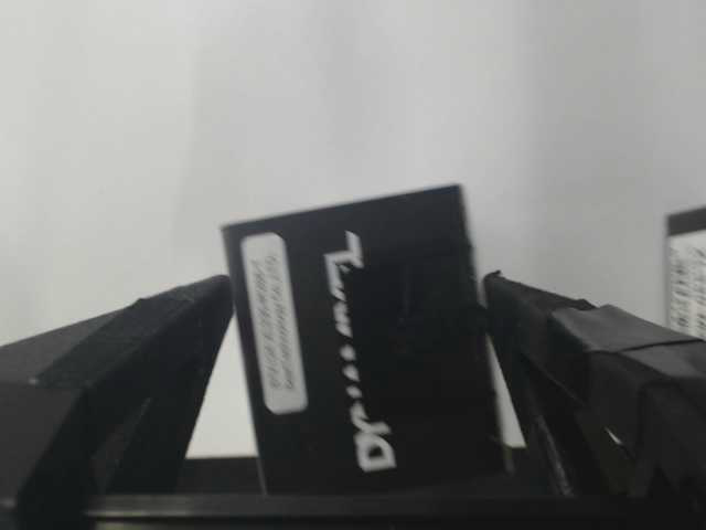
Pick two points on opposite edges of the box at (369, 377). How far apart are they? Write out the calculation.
Physical size ~ 5.9 cm
Edge pixels: (341, 204), (387, 489)
Size in the image = sqrt((387 - 341)**2 + (489 - 204)**2) = 289 px
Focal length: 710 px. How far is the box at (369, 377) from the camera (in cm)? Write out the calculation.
Depth = focal length * physical size / size in the image = 710 * 5.9 / 289 = 14.5 cm
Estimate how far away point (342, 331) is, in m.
0.147
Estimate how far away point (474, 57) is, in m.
0.203
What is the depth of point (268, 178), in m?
0.206
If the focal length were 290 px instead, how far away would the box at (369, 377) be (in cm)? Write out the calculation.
Depth = focal length * physical size / size in the image = 290 * 5.9 / 289 = 5.9 cm
